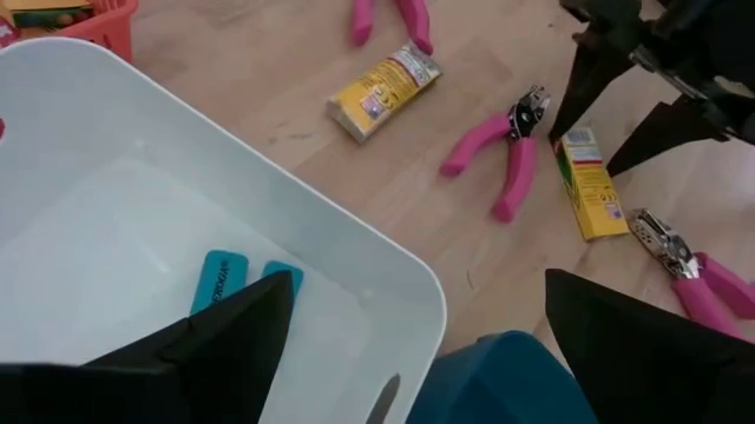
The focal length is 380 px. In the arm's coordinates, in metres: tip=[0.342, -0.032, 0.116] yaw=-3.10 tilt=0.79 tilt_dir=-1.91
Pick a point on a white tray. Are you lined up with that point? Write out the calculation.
White tray: pixel (389, 283)
Spot straight below the gripper: (322, 322)
Offset right in the image ≈ 0.022 m
Offset up in the image ≈ 0.015 m
Image right, in the arm's axes = (cos(yaw), sin(yaw)) = (cos(-3.10), sin(-3.10)) = (-0.999, -0.042)
Image up, in the arm's axes = (-sin(yaw), cos(yaw)) = (0.042, -0.999)
Move = offset right × image right + offset up × image up = 0.022 × (-0.999, -0.042) + 0.015 × (0.042, -0.999) = (-0.021, -0.016) m
New position = tip + move = (0.342, -0.032) + (-0.021, -0.016) = (0.321, -0.048) m
Length of the move = √((-0.021)² + (-0.016)²) = 0.026 m
Lined up (within 0.02 m)? 0.026 ≥ 0.02, so no
